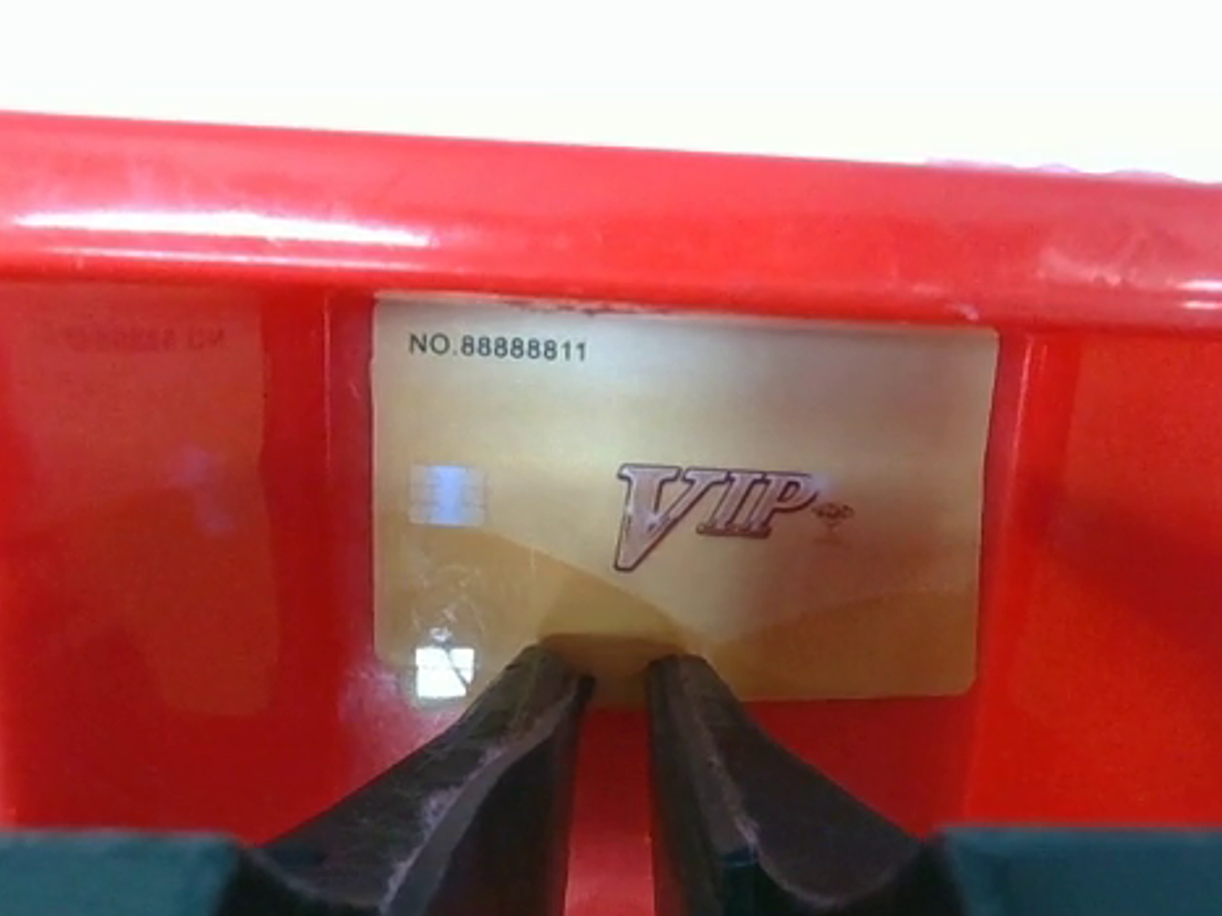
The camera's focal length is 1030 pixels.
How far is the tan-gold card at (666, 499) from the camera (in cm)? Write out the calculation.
Physical size ~ 8.4 cm
Endpoints: (375, 499), (979, 499)
Size in the image = 979 - 375 = 604 px
Distance = focal length * physical size / size in the image = 1030 * 8.4 / 604 = 14.3 cm
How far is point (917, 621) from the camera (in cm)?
14.6
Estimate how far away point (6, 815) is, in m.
0.081
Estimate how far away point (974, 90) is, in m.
0.139
